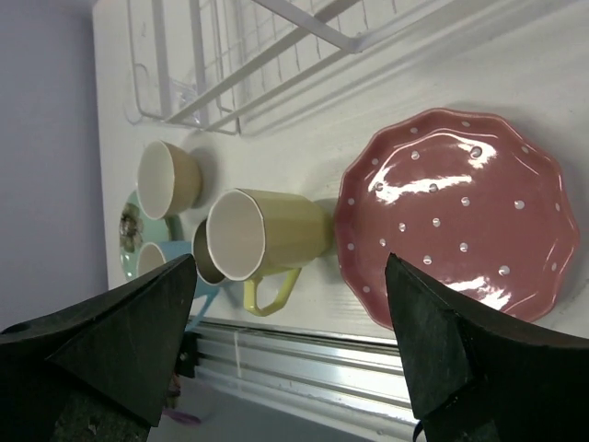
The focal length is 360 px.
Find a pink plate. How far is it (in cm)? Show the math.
Pixel: (448, 191)
Edges: (335, 221), (571, 211)
Size in pixels = √((571 − 335)² + (221 − 211)²) = 236 px
Physical size ≈ 19.1 cm
Distance = focal length × physical size ÷ size in pixels = 360 × 19.1 ÷ 236 = 29.1 cm
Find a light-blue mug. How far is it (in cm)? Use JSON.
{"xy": [154, 253], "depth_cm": 46.3}
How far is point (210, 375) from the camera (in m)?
0.544
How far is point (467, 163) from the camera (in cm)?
28.7
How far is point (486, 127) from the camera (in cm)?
27.0
